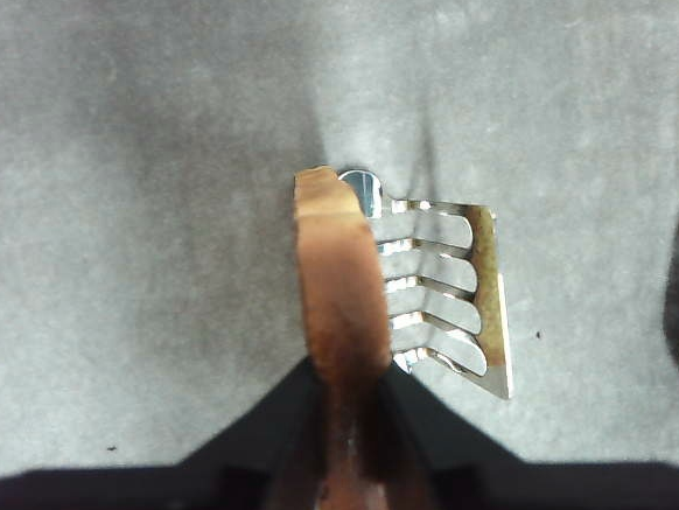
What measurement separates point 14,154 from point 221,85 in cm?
8.7

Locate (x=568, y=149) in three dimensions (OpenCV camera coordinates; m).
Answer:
(0.120, -0.055, 0.277)

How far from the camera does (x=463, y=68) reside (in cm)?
25.7

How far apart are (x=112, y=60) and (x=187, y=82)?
0.098ft

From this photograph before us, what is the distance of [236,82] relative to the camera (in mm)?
233

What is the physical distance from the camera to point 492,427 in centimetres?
29.2

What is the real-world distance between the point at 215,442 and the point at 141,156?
0.565 feet

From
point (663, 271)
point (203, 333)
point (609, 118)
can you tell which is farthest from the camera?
point (663, 271)

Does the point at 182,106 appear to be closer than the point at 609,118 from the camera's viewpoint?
Yes

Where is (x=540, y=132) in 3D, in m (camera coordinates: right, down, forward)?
(0.104, -0.063, 0.272)

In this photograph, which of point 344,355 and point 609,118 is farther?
point 609,118

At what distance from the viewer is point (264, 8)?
23.2 centimetres

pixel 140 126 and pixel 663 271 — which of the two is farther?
pixel 663 271

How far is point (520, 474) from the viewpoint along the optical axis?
0.056 m

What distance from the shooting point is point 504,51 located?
26.0cm

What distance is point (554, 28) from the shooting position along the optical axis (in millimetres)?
265

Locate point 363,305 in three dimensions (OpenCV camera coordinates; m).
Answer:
(0.005, 0.010, 0.108)

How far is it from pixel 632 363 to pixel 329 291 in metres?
0.271

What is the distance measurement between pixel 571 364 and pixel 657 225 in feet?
0.303

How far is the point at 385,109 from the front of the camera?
0.251 meters

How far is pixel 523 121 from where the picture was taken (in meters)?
0.268

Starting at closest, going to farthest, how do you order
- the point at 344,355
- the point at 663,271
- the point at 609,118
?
1. the point at 344,355
2. the point at 609,118
3. the point at 663,271

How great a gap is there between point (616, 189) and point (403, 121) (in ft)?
0.421
